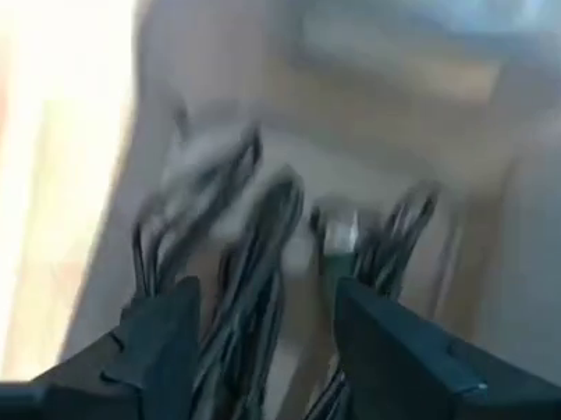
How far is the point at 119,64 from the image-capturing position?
0.18 metres

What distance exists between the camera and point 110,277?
6.64 inches

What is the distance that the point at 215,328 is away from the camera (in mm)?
164

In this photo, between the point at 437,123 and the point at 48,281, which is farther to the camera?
the point at 437,123

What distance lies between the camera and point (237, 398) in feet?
0.54

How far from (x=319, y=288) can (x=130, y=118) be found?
0.10 m

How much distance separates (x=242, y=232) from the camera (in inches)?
6.86

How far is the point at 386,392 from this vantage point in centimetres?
8.0

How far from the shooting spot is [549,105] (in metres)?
0.19

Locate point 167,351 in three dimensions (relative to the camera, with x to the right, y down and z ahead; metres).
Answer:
(-0.018, 0.022, 0.069)

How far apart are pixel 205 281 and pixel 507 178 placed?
126mm

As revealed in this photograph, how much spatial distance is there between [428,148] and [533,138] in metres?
0.04

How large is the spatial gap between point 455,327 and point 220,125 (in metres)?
0.12

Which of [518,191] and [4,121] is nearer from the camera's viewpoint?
[4,121]

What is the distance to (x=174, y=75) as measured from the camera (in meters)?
0.18

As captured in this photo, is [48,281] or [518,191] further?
[518,191]

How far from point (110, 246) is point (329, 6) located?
127mm

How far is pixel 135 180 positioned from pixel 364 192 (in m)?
0.09

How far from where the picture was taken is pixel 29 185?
6.55 inches

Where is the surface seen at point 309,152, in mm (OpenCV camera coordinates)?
(11, -23, 183)

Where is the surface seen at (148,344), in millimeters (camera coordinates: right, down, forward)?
(-21, 21, 68)
